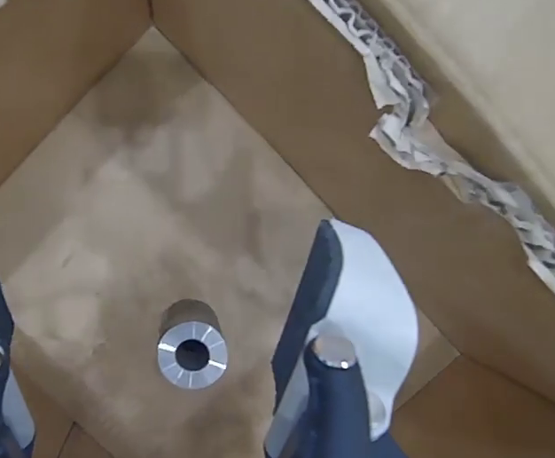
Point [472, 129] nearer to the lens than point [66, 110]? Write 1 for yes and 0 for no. 1
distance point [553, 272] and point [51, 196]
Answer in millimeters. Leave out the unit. 246
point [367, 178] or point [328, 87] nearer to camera point [328, 87]
